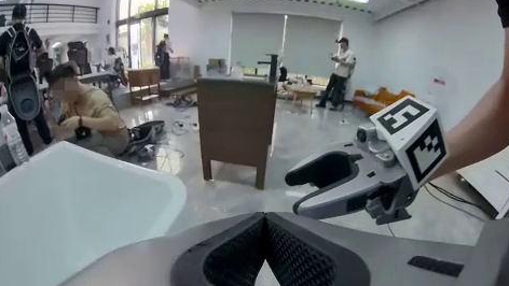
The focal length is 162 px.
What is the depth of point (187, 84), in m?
4.333
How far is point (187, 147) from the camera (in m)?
1.663
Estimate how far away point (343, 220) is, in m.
0.973
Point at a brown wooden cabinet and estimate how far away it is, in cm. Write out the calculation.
Position in the image: (235, 124)
Edges: (200, 132), (273, 134)
Apparent span = √((273 − 200)² + (134 − 132)²) = 73 px
Actual span ≈ 48.9 cm
Depth = focal length × actual span / apparent span = 162 × 48.9 / 73 = 108.5 cm
